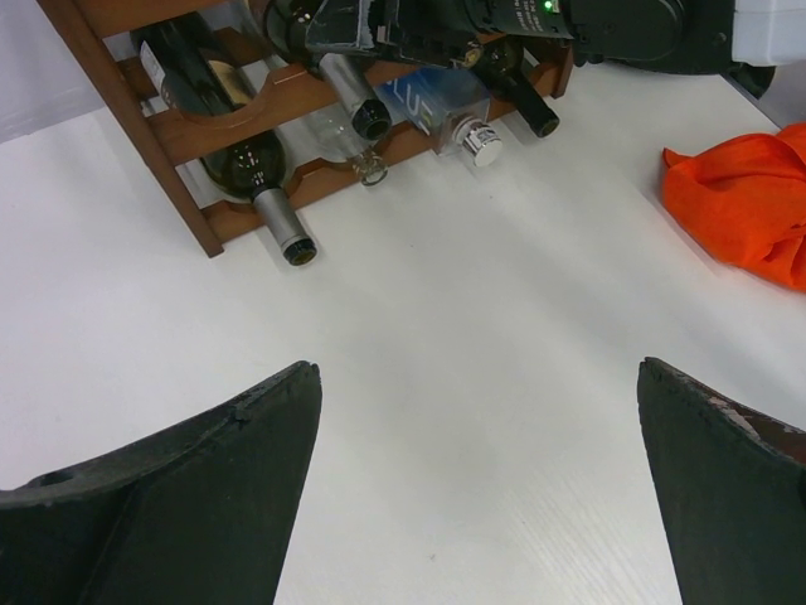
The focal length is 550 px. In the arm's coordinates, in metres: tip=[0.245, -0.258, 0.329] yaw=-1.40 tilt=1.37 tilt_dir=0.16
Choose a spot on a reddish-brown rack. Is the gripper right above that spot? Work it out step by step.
Reddish-brown rack: pixel (174, 138)
Spot straight below the gripper: (441, 516)
Gap right in the picture ~ -0.207 m
Gap up in the picture ~ 0.239 m
Picture right, in the arm's axes = (cos(yaw), sin(yaw)) = (cos(-1.40), sin(-1.40)) = (0.170, -0.985)
Picture up, in the arm's axes = (-sin(yaw), cos(yaw)) = (0.985, 0.170)
Move = gap right * picture right + gap up * picture up = -0.207 * (0.170, -0.985) + 0.239 * (0.985, 0.170) = (0.200, 0.245) m
Goal = tip + move = (0.245, -0.258) + (0.200, 0.245) = (0.445, -0.013) m
Length of the move = sqrt(0.200**2 + 0.245**2) = 0.316 m
Lined up (within 0.02 m)? 0.316 >= 0.02, so no
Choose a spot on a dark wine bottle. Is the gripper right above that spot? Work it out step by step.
Dark wine bottle: pixel (340, 74)
Spot straight below the gripper: (441, 516)
Gap right in the picture ~ -0.091 m
Gap up in the picture ~ 0.290 m
Picture right, in the arm's axes = (cos(yaw), sin(yaw)) = (cos(-1.40), sin(-1.40)) = (0.170, -0.985)
Picture up, in the arm's axes = (-sin(yaw), cos(yaw)) = (0.985, 0.170)
Move = gap right * picture right + gap up * picture up = -0.091 * (0.170, -0.985) + 0.290 * (0.985, 0.170) = (0.270, 0.139) m
Goal = tip + move = (0.245, -0.258) + (0.270, 0.139) = (0.515, -0.119) m
Length of the move = sqrt(0.270**2 + 0.139**2) = 0.304 m
Lined up (within 0.02 m)? 0.304 >= 0.02, so no
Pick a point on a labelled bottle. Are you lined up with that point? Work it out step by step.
Labelled bottle: pixel (441, 97)
Spot straight below the gripper: (441, 516)
Gap right in the picture ~ -0.015 m
Gap up in the picture ~ 0.355 m
Picture right, in the arm's axes = (cos(yaw), sin(yaw)) = (cos(-1.40), sin(-1.40)) = (0.170, -0.985)
Picture up, in the arm's axes = (-sin(yaw), cos(yaw)) = (0.985, 0.170)
Move = gap right * picture right + gap up * picture up = -0.015 * (0.170, -0.985) + 0.355 * (0.985, 0.170) = (0.347, 0.075) m
Goal = tip + move = (0.245, -0.258) + (0.347, 0.075) = (0.592, -0.183) m
Length of the move = sqrt(0.347**2 + 0.075**2) = 0.355 m
Lined up (within 0.02 m)? 0.355 >= 0.02, so no
